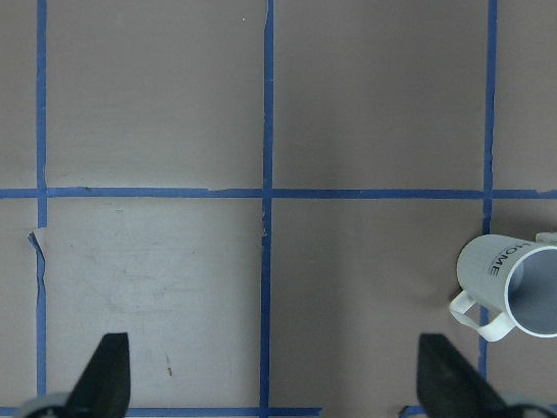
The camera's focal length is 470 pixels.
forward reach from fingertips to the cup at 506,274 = 261 millimetres
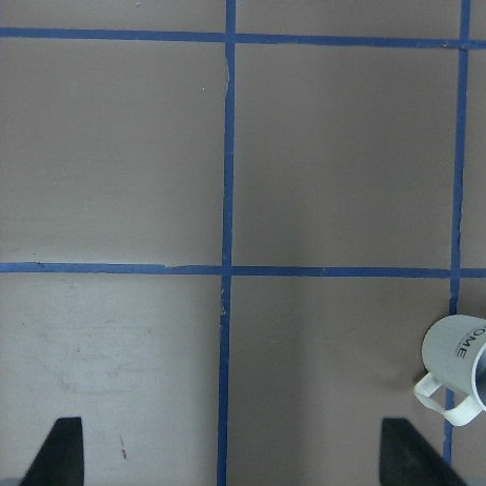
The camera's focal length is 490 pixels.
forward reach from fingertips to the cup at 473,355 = 259 millimetres
